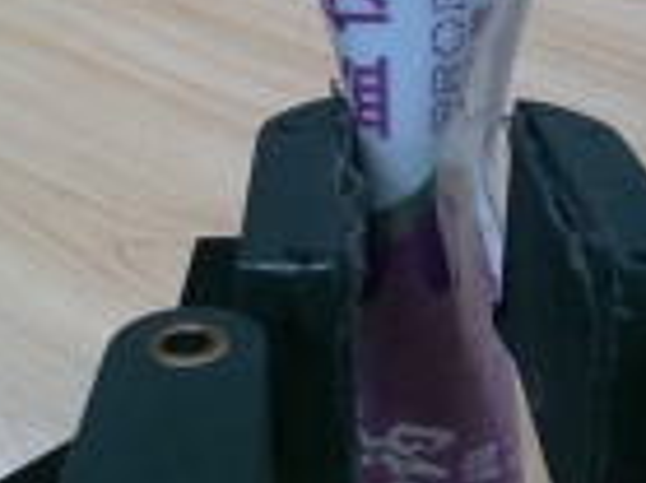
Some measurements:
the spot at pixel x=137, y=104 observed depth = 11.6 inches.
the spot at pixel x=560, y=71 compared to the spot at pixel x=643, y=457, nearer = The spot at pixel x=643, y=457.
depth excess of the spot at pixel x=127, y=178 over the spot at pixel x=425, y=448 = 7.1 inches.
